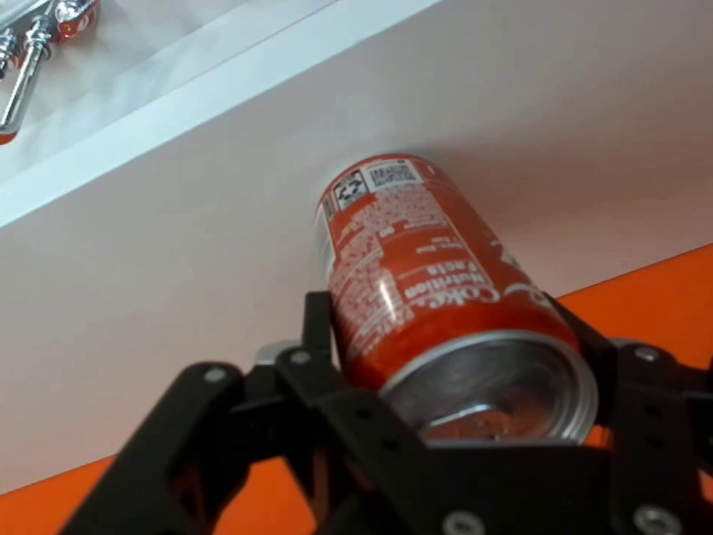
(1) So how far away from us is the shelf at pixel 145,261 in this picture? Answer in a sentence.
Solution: It's roughly 213 mm from the lens.
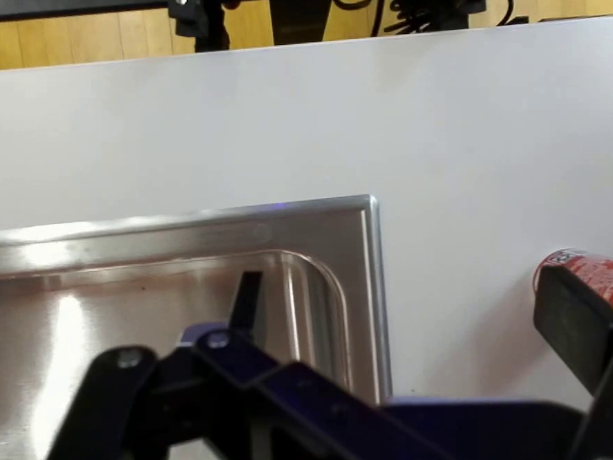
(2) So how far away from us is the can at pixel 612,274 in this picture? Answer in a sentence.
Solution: It's roughly 304 mm from the lens.
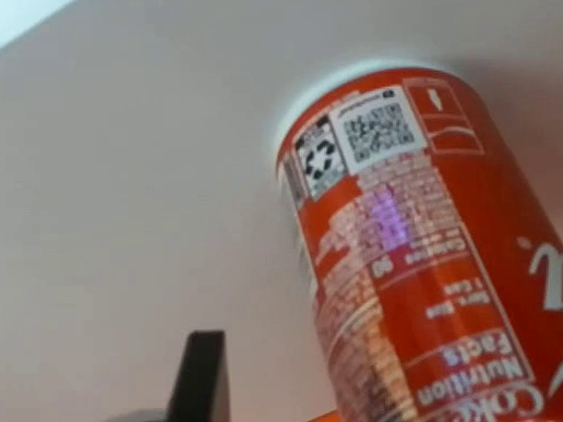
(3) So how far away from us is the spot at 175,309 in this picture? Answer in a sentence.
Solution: It's roughly 242 mm from the lens.
